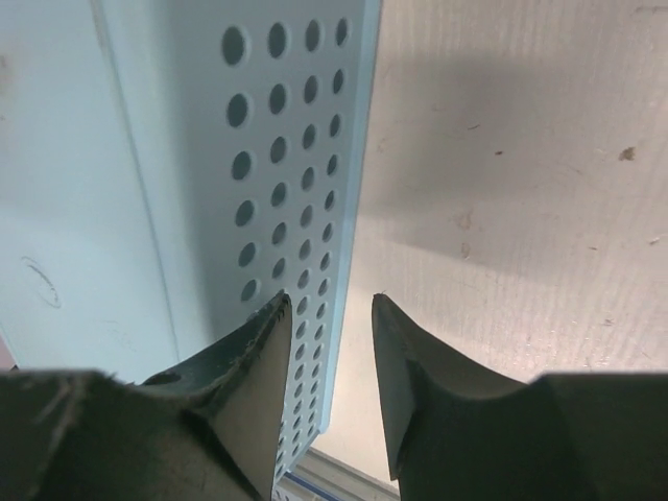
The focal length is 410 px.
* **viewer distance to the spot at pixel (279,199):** 13 cm
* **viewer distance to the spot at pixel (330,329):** 21 cm
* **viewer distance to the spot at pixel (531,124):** 12 cm
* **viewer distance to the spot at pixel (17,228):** 15 cm
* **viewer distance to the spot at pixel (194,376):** 7 cm
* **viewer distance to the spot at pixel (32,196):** 13 cm
